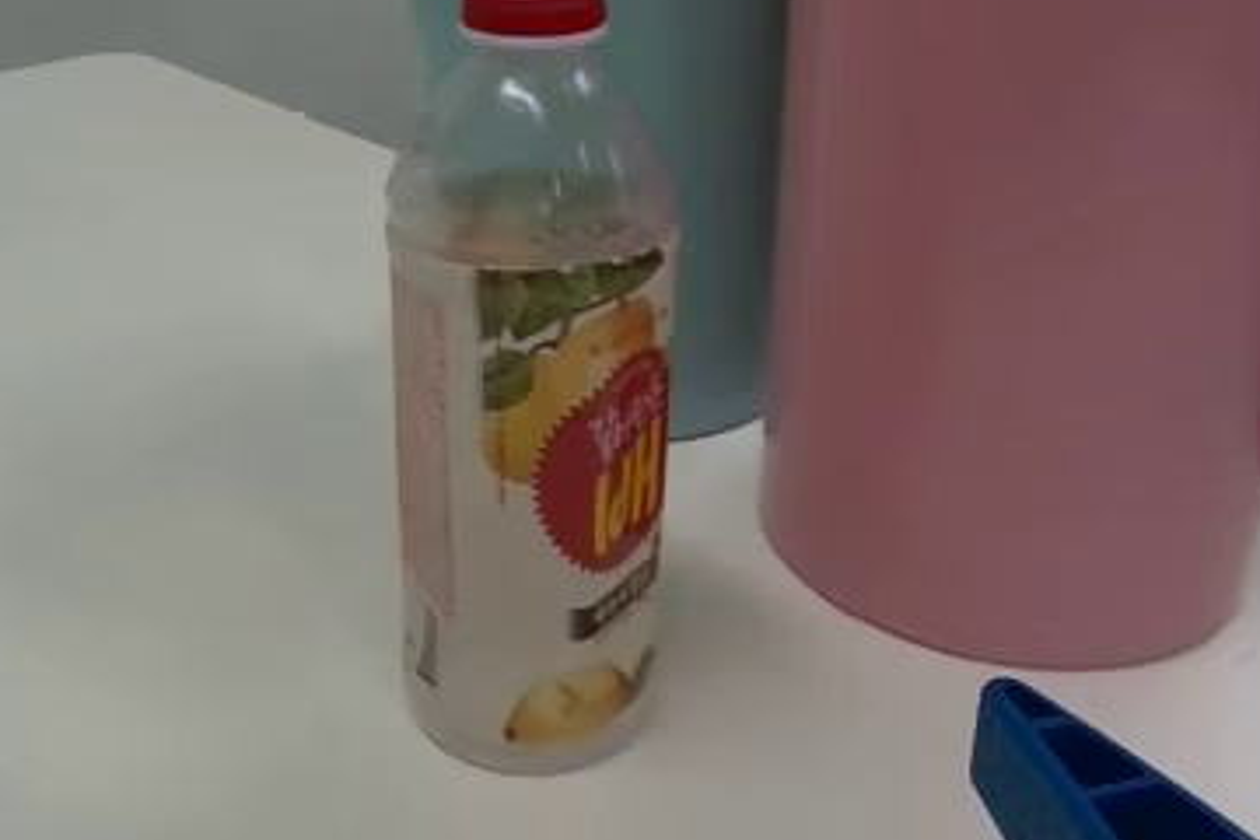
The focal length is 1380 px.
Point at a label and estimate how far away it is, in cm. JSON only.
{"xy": [526, 442], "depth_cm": 31.2}
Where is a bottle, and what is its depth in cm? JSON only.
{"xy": [533, 246], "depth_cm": 29.0}
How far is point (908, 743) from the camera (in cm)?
35.9
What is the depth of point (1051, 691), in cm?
37.6
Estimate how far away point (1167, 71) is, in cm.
30.6
